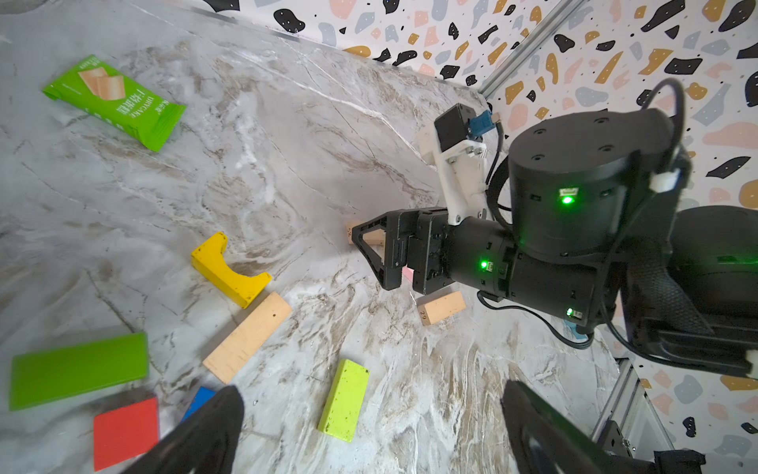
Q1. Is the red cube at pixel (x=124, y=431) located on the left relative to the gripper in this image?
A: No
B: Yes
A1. B

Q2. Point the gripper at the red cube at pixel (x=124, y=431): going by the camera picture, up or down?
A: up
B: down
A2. B

